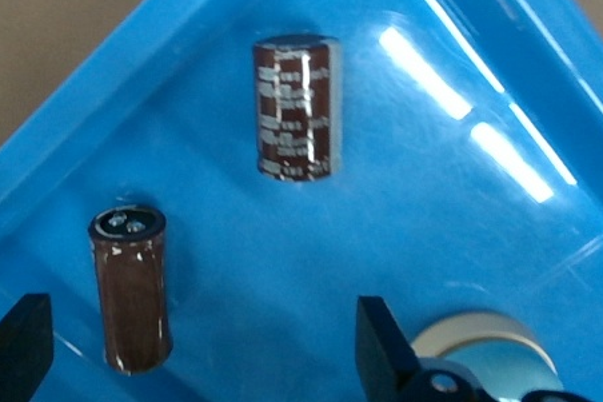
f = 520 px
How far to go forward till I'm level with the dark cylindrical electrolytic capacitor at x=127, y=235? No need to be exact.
1 inch
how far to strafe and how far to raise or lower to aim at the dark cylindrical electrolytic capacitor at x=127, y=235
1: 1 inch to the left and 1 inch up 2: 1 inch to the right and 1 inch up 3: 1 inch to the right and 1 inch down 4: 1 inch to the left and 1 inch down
1: 1 inch to the left and 1 inch up
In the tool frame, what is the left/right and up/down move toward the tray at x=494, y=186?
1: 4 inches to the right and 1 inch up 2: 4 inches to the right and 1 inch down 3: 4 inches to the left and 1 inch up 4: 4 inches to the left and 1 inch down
1: 4 inches to the right and 1 inch up
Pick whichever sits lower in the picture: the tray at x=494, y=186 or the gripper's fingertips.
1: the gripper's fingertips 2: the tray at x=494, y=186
1: the gripper's fingertips
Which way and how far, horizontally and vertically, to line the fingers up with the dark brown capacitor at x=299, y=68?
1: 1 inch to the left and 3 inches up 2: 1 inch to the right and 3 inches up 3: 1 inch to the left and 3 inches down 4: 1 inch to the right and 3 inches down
2: 1 inch to the right and 3 inches up
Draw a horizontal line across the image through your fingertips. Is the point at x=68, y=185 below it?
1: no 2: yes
1: no
